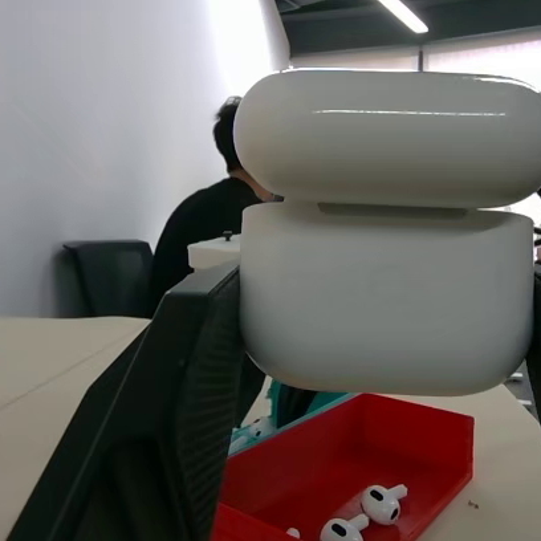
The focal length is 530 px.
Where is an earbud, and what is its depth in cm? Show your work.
Pixel: (379, 503)
Endpoints: (361, 504), (399, 504)
Span in the image = 399 - 361 = 38 px
True span ~ 1.9 cm
Distance from the camera = focal length * true span / span in the image = 530 * 1.9 / 38 = 26.5 cm
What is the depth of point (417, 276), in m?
0.085
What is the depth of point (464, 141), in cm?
7.6
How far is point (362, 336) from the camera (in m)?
0.085
